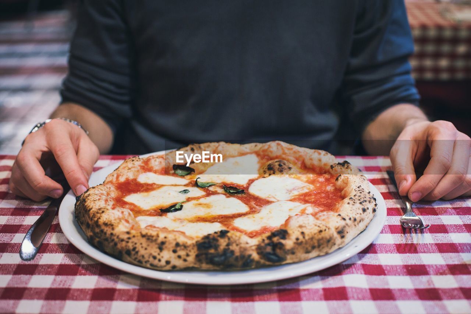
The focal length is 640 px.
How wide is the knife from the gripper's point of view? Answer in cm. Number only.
1.7
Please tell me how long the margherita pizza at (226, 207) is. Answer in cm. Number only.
30.0
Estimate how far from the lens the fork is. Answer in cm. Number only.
69.1
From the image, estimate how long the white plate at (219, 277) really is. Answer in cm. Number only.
27.7
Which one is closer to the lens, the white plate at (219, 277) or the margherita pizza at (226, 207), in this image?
white plate
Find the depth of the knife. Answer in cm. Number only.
66.0
